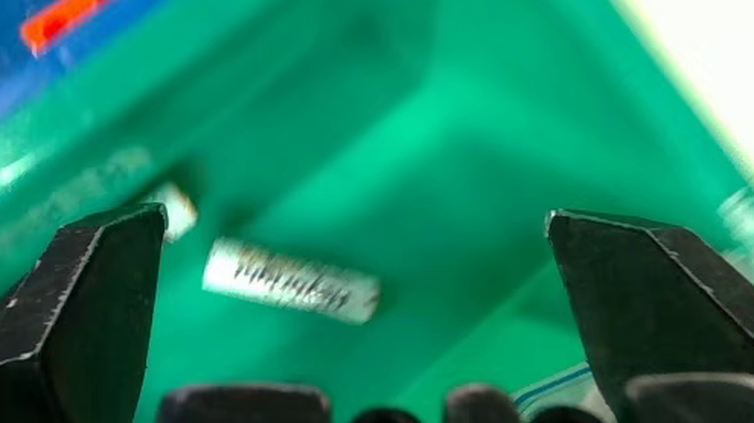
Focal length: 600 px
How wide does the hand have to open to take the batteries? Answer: Close to 0.015 m.
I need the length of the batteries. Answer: About 0.052 m.
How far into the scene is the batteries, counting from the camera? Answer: Looks like 0.175 m.
